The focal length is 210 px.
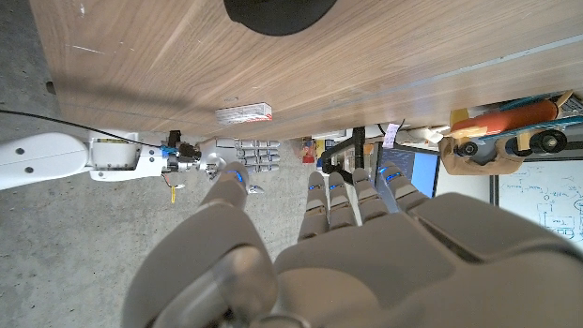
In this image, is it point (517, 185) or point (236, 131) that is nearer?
point (236, 131)

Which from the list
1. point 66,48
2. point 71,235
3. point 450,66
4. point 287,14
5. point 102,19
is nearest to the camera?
point 287,14

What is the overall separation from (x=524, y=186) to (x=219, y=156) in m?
2.051

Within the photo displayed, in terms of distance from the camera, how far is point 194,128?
752 mm

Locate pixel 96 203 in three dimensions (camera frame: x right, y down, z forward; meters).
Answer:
(-0.631, 0.120, 0.669)

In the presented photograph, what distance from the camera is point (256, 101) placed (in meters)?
0.477

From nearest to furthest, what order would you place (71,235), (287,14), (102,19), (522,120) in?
1. (287,14)
2. (102,19)
3. (522,120)
4. (71,235)

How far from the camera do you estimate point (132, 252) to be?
28.52 inches

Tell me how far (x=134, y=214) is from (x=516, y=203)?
228.6 centimetres

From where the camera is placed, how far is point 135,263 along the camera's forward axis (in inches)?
28.62

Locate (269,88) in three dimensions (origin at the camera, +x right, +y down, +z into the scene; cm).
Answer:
(-4.1, -13.1, 40.4)

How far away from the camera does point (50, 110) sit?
625 mm

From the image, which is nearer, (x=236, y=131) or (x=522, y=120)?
(x=522, y=120)

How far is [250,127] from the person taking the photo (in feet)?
2.410

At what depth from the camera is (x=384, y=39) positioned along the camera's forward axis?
0.865 feet

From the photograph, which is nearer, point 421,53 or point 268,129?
point 421,53

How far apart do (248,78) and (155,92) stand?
202 millimetres

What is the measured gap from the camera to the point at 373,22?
0.232 meters

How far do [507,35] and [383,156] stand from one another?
493 mm

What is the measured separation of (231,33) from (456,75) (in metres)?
0.369

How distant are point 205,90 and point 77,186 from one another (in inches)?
22.86

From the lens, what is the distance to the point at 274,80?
37.1cm

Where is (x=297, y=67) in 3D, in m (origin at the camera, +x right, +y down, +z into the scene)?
(0.009, -0.136, 0.329)
